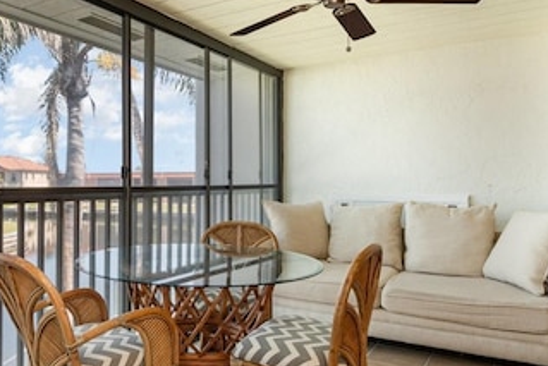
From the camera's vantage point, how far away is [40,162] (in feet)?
7.57

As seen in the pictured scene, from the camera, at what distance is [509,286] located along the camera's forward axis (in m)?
3.20

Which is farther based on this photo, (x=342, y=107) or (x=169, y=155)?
(x=342, y=107)

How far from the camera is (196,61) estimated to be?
368 cm

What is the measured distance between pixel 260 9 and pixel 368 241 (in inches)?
74.6

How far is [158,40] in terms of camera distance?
3222 millimetres

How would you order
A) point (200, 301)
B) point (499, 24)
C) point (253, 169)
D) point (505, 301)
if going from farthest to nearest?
point (253, 169)
point (499, 24)
point (505, 301)
point (200, 301)

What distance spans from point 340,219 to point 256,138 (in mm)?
1154

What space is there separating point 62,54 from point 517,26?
10.5ft

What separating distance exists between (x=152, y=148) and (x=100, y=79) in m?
0.58

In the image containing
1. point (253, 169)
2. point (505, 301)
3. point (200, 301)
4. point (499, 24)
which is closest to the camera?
point (200, 301)

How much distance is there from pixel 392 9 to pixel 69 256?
2.56 m

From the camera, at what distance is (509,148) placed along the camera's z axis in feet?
13.3

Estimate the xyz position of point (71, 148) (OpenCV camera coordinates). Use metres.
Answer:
(-1.14, -0.19, 2.51)

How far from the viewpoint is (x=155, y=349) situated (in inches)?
66.5

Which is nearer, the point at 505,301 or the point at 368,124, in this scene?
the point at 505,301

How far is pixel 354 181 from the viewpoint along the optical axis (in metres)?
4.55

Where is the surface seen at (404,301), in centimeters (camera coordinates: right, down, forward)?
(79, 75, 316)

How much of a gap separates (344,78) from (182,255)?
2.78 metres

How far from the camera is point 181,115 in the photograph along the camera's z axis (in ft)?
11.4

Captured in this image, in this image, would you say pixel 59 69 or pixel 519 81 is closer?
pixel 59 69

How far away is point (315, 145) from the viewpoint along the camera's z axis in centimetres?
472

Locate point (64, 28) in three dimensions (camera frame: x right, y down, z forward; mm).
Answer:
(-1196, -880, 2531)
